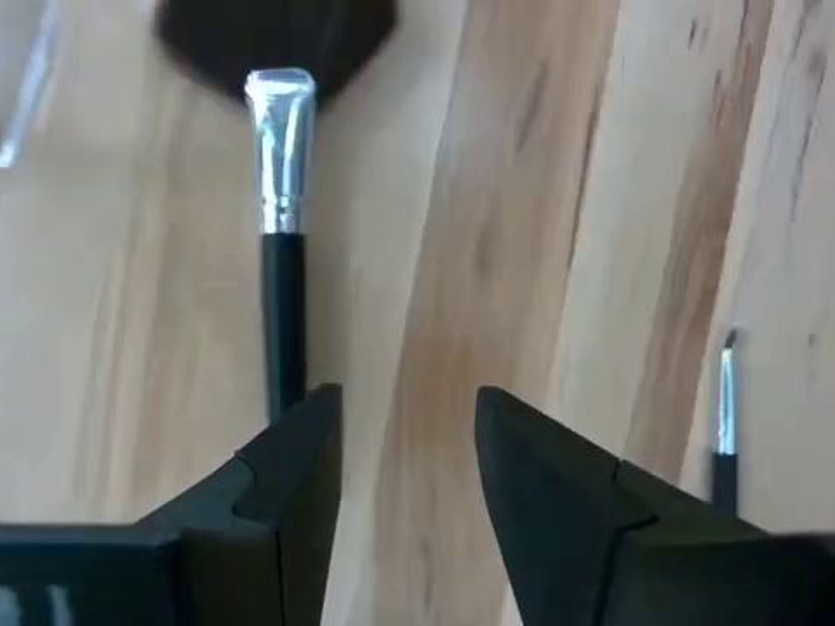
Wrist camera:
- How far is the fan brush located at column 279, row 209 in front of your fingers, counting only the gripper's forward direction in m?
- 0.062 m
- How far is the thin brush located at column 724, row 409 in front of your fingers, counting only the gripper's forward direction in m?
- 0.047 m
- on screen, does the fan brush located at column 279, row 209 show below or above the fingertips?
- above
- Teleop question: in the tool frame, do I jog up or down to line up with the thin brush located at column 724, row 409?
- down
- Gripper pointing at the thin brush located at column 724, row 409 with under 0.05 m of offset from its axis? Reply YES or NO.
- NO
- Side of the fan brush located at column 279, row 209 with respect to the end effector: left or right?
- left
